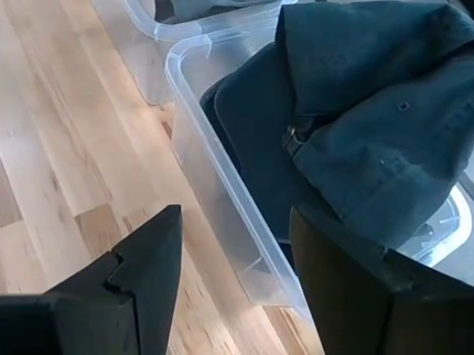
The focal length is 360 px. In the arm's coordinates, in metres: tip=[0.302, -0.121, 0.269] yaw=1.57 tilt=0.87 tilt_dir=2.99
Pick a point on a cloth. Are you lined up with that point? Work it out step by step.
Cloth: pixel (372, 75)
Spot straight below the gripper: (169, 308)
Offset right in the image ≈ 0.131 m
Offset up in the image ≈ 0.148 m
Image right, in the arm's axes = (cos(yaw), sin(yaw)) = (cos(1.57), sin(1.57)) = (0.001, 1.000)
Image up, in the arm's axes = (-sin(yaw), cos(yaw)) = (-1.000, 0.001)
Move = offset right × image right + offset up × image up = 0.131 × (0.001, 1.000) + 0.148 × (-1.000, 0.001) = (-0.148, 0.131) m
Target = tip + move = (0.302, -0.121) + (-0.148, 0.131) = (0.154, 0.010) m
Distance to move = √((-0.148)² + 0.131²) = 0.198 m
Lined up (within 0.02 m)? 0.198 ≥ 0.02, so no
